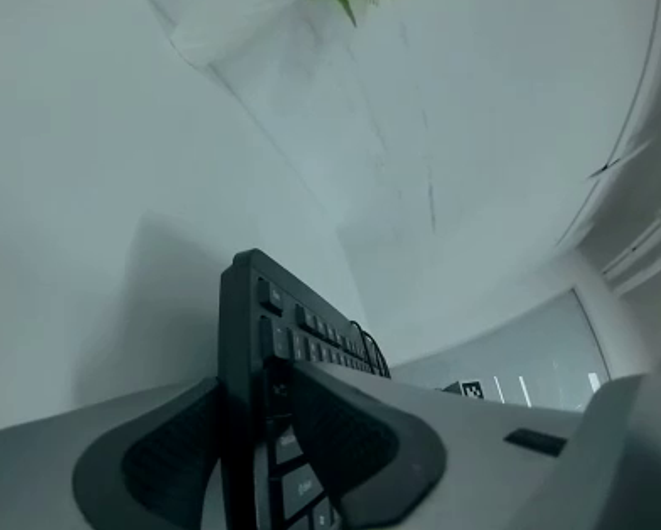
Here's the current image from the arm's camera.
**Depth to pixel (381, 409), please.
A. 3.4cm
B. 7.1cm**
B

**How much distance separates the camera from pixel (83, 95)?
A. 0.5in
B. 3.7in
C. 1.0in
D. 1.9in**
B

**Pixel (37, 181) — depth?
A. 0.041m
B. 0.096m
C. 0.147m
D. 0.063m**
D

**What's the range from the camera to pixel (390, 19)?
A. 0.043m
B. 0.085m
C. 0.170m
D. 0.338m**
D

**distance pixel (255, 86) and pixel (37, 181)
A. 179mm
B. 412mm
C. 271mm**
B

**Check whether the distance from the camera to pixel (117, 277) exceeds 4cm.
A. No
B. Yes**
B

